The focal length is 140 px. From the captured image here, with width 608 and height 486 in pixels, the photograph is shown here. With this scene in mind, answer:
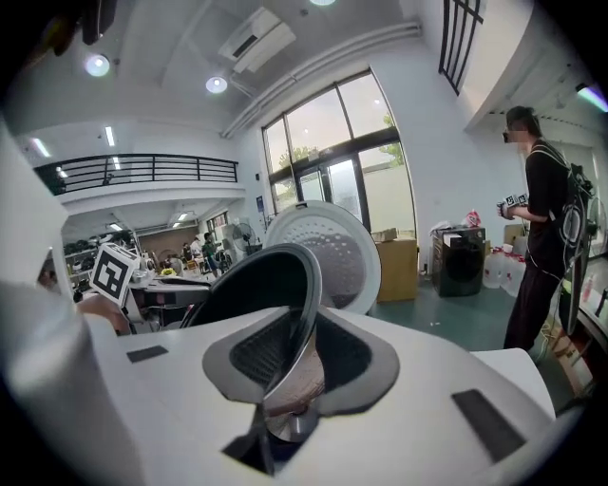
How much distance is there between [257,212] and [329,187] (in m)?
2.198

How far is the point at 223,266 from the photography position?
293.5 cm

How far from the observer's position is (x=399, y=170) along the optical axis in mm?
2284

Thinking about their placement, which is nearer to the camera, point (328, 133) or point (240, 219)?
point (328, 133)

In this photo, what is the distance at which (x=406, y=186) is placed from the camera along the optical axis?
7.483 ft

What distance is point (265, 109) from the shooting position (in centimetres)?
323.3

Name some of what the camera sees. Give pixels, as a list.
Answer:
- pot (252, 286)
- person (547, 228)

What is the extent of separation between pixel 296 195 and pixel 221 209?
340.9 centimetres

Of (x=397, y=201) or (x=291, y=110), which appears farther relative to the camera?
(x=291, y=110)

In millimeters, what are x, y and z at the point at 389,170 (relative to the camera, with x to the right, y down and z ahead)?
(1612, -1288, 2381)

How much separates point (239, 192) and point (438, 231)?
4.819 m

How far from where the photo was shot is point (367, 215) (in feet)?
9.159

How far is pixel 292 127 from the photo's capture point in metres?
3.320

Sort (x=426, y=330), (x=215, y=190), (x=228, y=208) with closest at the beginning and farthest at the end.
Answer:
(x=426, y=330) < (x=215, y=190) < (x=228, y=208)

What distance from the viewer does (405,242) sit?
1.453 m

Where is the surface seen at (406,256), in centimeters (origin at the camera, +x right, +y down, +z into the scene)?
(117.2, 22.9, 147.4)

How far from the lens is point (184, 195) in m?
2.828

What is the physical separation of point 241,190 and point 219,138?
1.975 meters
